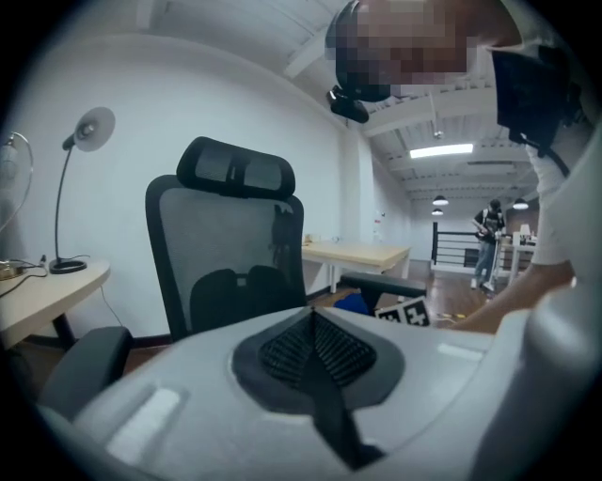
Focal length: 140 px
From the lens, the spot at column 186, row 333 is about 24 cm away.
From the lens, the spot at column 310, row 173 is about 143 cm away.
From the lens, the spot at column 269, row 156 is about 39 cm away.
